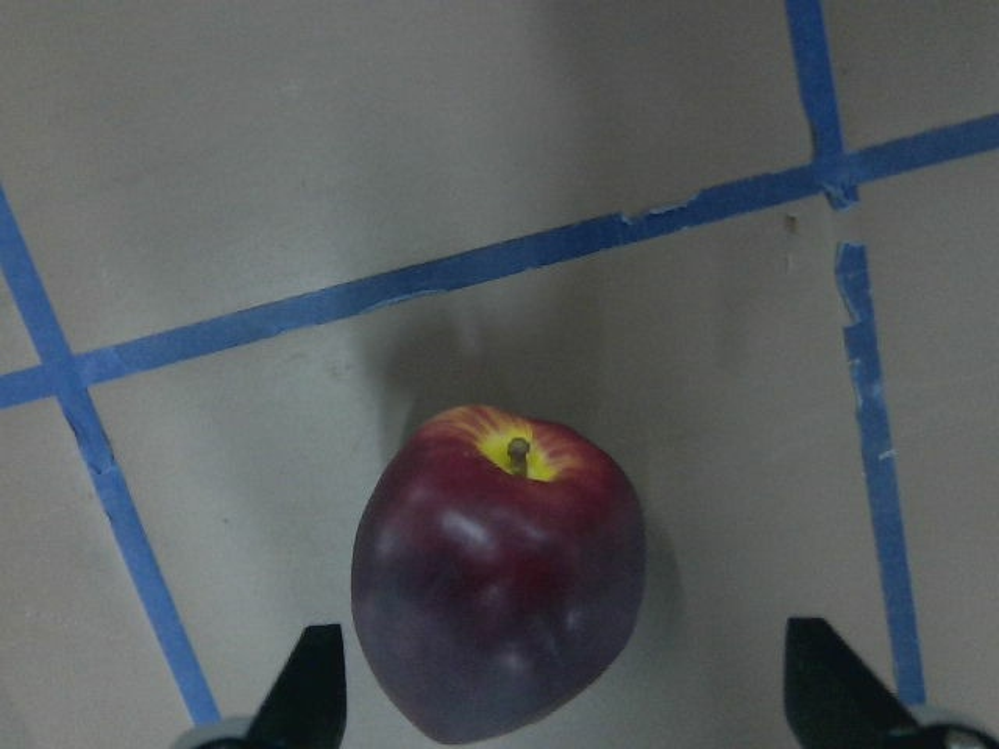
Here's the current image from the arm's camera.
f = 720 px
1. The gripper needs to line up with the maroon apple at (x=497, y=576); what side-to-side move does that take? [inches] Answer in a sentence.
Measured left/right from the fingertips, the maroon apple at (x=497, y=576) sits 0.6 inches to the left.
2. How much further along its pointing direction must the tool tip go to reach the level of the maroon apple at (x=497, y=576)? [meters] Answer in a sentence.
The along-axis distance from the fingertips to the maroon apple at (x=497, y=576) works out to 0.007 meters.
